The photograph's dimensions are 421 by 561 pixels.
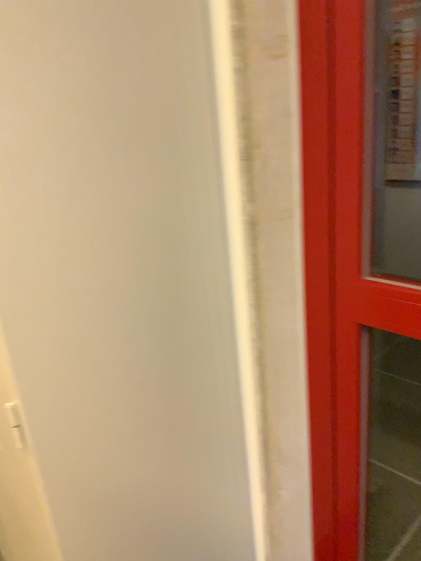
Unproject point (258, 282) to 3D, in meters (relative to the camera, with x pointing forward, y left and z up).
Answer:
(1.02, -0.11, -0.02)

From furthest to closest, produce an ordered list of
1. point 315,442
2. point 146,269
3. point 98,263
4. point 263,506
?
point 263,506, point 315,442, point 146,269, point 98,263

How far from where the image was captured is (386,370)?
97.6 inches

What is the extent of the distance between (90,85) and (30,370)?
0.49 metres

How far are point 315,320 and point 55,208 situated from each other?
0.57 m

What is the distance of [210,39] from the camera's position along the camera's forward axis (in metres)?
0.91

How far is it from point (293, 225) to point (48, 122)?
517mm

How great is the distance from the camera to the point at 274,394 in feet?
3.69

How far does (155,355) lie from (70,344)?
0.19 metres

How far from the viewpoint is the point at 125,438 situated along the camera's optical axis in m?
0.95

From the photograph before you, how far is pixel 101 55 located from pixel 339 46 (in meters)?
0.41

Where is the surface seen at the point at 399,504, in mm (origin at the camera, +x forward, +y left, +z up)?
(1731, -705, -854)

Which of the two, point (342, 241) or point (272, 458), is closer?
point (342, 241)

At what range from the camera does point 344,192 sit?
899mm

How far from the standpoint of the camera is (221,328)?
1082mm

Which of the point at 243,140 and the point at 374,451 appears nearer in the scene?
the point at 243,140

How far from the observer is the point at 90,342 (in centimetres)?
86

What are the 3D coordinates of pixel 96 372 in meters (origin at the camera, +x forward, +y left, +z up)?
(0.87, 0.21, -0.18)

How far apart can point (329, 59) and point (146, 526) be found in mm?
1031

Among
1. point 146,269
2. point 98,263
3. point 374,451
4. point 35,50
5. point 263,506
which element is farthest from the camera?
point 374,451

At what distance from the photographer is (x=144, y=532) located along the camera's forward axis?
3.43 ft

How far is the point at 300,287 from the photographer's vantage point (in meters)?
1.02
